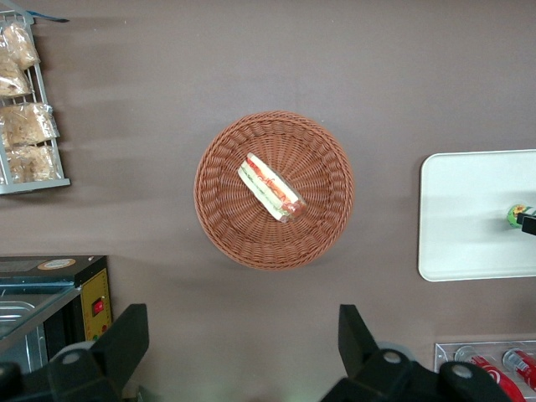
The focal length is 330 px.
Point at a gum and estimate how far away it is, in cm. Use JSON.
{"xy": [517, 213], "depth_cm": 63.8}
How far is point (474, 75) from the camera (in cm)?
59.4
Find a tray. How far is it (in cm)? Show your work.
Position in the image: (470, 218)
Edge pixels: (476, 152), (476, 279)
Apparent size = 279 - 152 = 127 px
Real size ≈ 25.5 cm
Distance from the camera = focal length * real size / apparent size = 330 * 25.5 / 127 = 66.3 cm
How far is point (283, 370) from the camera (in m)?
0.68
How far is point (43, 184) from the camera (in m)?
0.55
